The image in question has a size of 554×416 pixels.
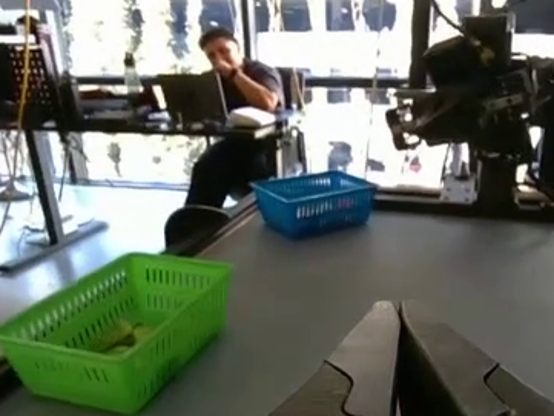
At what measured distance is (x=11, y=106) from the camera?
8.158 ft

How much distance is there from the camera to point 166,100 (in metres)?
2.490

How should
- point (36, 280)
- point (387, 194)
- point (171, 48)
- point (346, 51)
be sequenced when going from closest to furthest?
point (387, 194), point (36, 280), point (346, 51), point (171, 48)

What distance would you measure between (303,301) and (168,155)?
355.7cm

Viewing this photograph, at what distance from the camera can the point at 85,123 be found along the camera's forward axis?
2.448m

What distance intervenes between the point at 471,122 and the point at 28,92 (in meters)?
2.354

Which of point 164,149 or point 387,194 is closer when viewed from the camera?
point 387,194

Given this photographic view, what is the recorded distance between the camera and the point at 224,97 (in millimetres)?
2492

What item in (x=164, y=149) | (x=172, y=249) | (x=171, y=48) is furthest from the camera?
(x=164, y=149)

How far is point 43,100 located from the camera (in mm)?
2451

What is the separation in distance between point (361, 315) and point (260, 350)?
0.105m

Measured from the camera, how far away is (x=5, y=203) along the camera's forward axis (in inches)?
155.45

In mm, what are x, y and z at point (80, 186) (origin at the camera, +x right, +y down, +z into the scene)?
(-1561, -165, 4311)

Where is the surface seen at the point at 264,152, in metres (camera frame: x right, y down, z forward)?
(-0.048, -0.261, 2.430)

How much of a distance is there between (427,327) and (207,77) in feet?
7.865

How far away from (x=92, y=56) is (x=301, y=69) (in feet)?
4.793

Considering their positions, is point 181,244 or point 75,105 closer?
point 181,244

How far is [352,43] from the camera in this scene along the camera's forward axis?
3.172 meters

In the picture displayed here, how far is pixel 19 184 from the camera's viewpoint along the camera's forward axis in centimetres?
401.2

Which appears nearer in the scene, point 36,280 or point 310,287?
point 310,287

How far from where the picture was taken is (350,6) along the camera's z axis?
122.71 inches

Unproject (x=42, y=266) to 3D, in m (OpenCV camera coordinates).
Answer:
(-1.266, 0.326, 2.920)

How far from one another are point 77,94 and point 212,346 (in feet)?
7.755
